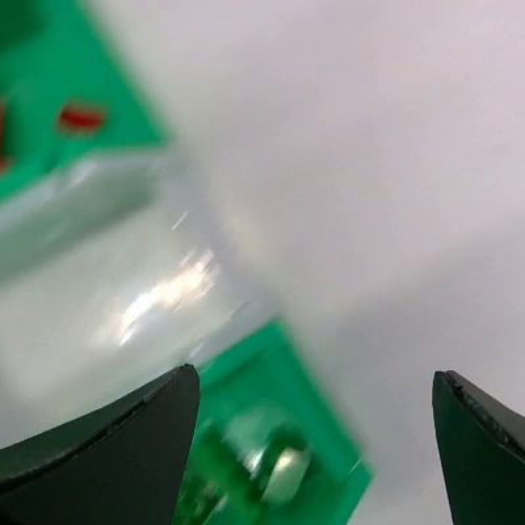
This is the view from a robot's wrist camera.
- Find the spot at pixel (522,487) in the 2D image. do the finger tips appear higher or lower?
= higher
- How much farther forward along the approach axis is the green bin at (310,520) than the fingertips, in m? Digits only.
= 0.017
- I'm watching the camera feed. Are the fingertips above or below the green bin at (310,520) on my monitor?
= above
